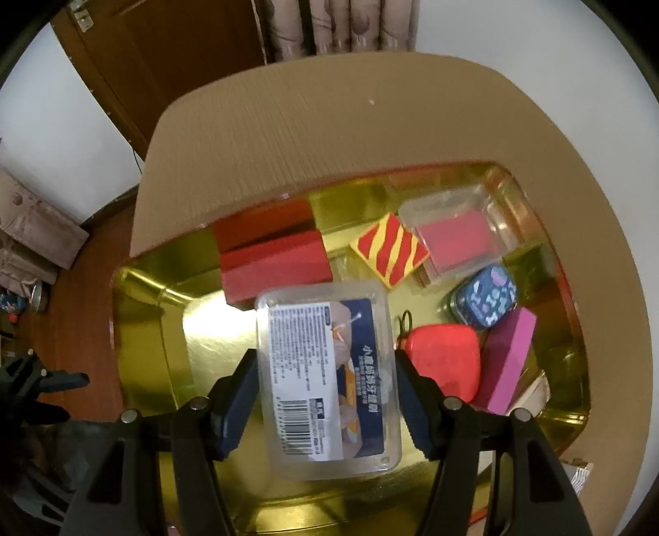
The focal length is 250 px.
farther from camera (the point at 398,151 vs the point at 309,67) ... the point at 309,67
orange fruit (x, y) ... can't see any orange fruit
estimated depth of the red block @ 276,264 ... 147 millimeters
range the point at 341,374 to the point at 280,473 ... 54 millimeters
